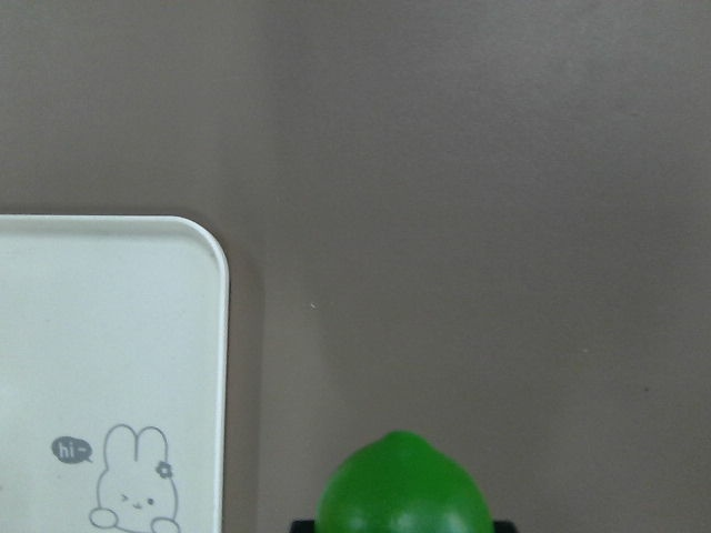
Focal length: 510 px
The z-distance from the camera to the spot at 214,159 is 29.8 cm.
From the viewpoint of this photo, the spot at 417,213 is 27.3 cm away.
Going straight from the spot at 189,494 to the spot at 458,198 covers 22.5 cm.
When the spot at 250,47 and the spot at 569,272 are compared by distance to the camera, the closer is the spot at 569,272.
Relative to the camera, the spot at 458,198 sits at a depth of 26.8 cm.
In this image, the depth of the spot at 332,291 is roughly 28.2 cm.
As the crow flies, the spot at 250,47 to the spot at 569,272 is 21.5 cm.
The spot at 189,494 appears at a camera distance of 29.5 cm.
